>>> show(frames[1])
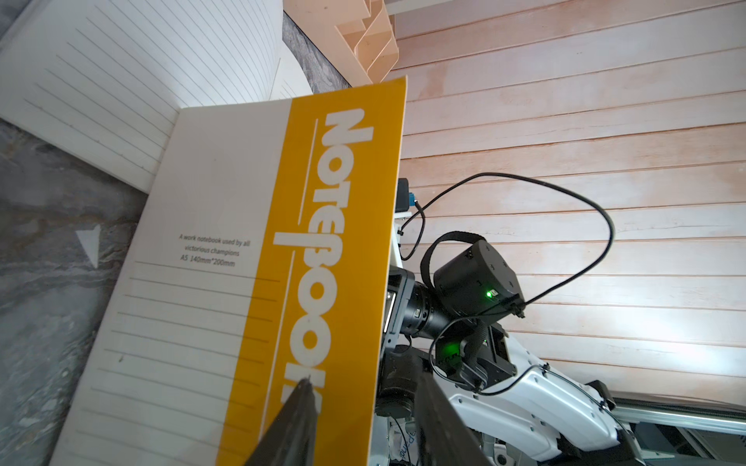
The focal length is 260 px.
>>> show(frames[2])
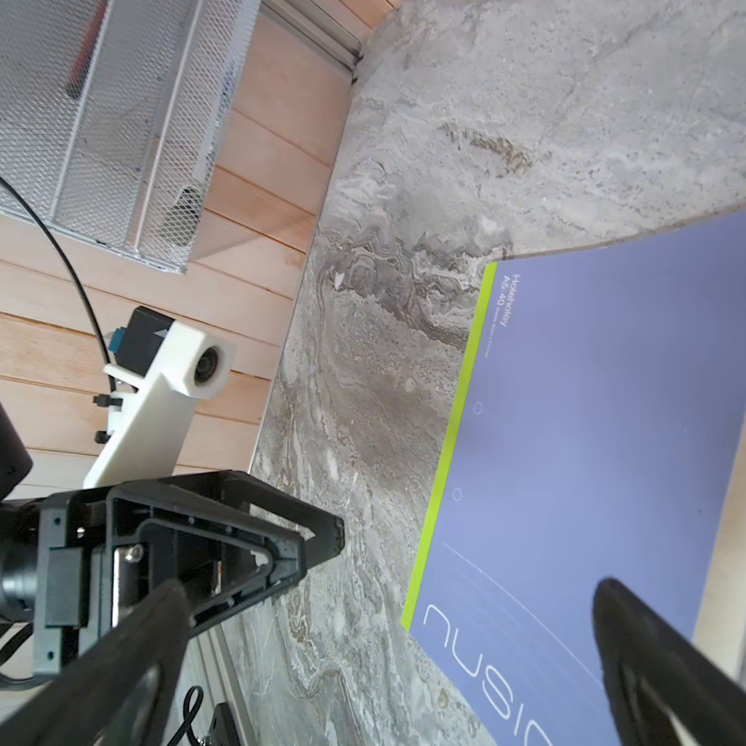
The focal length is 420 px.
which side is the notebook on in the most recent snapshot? right
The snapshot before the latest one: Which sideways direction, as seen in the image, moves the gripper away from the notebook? right
